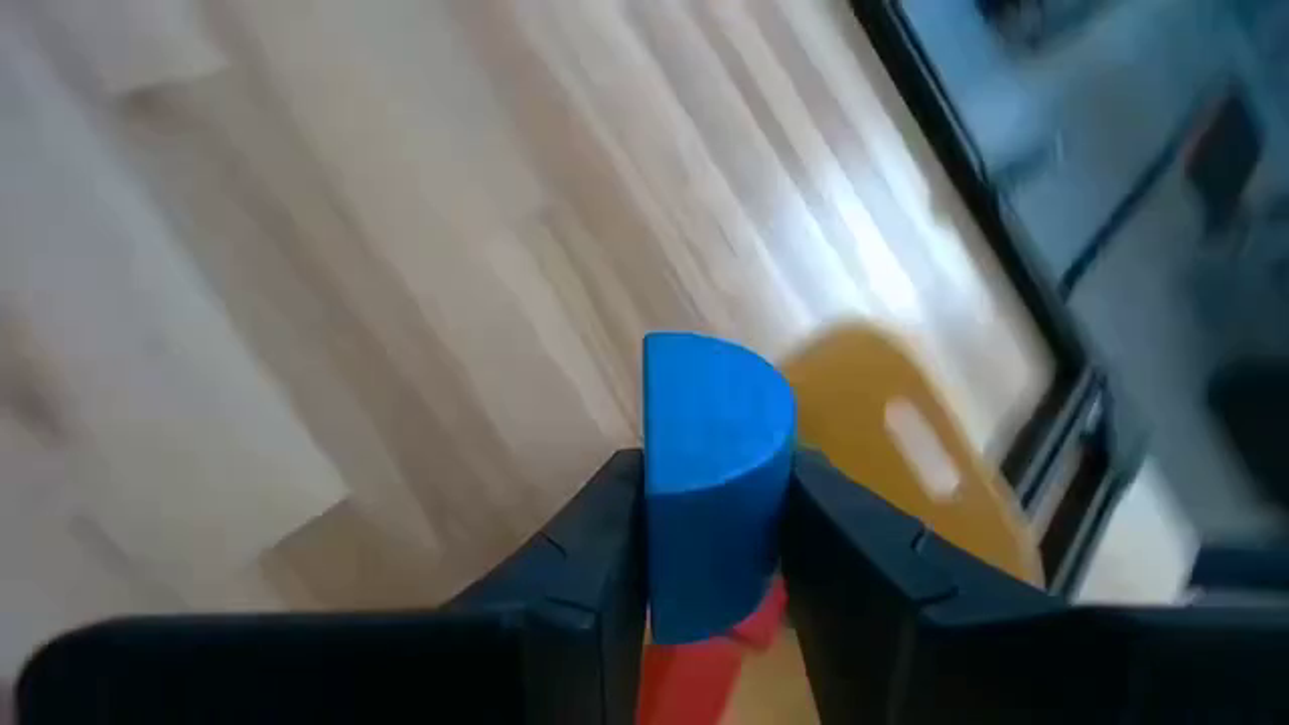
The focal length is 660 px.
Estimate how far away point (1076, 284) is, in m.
2.305
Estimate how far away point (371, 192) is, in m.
0.238
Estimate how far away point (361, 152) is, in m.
0.239
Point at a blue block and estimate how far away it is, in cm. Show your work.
Location: (718, 393)
Edge pixels: (719, 341), (719, 633)
Span in the image = 633 - 341 = 292 px
True span: about 4.6 cm
Distance from the camera = focal length * true span / span in the image = 660 * 4.6 / 292 = 10.4 cm
